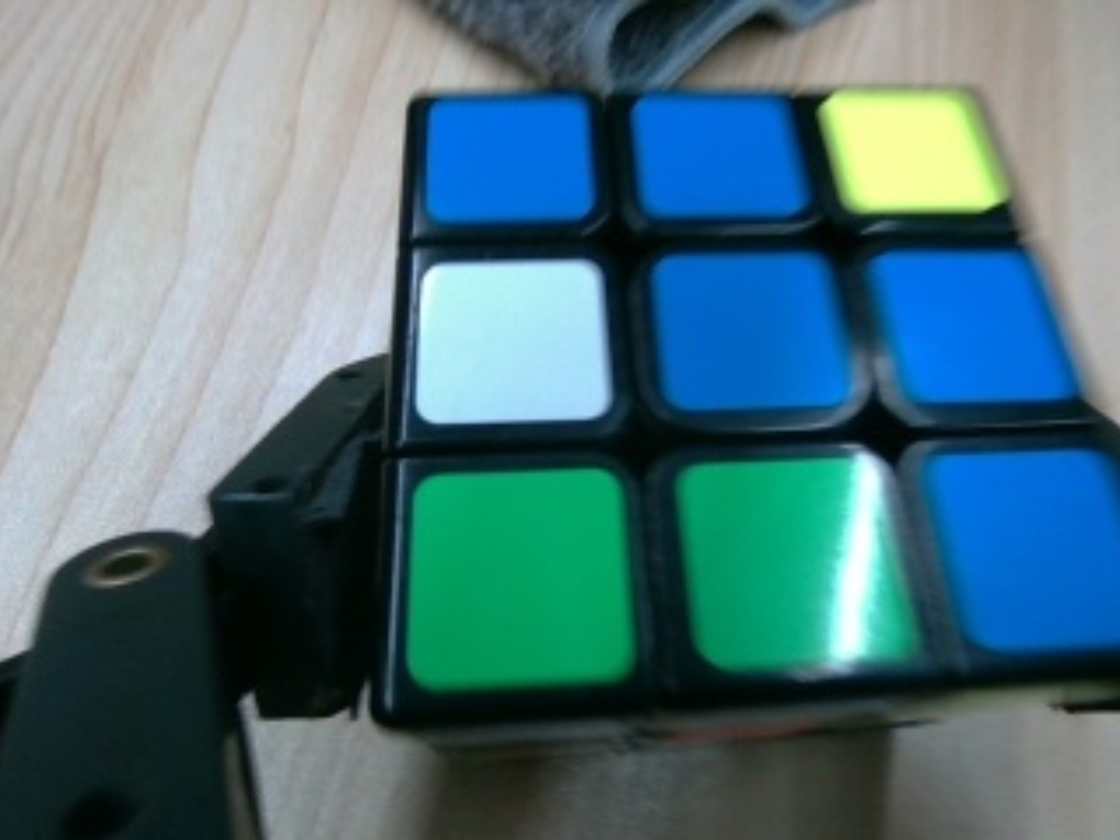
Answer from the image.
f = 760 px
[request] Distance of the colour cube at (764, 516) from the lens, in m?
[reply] Estimated at 0.063 meters.
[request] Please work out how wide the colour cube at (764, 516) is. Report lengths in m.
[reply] That'd be about 0.063 meters.
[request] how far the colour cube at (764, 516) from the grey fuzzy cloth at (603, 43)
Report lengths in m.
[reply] Roughly 0.102 meters.
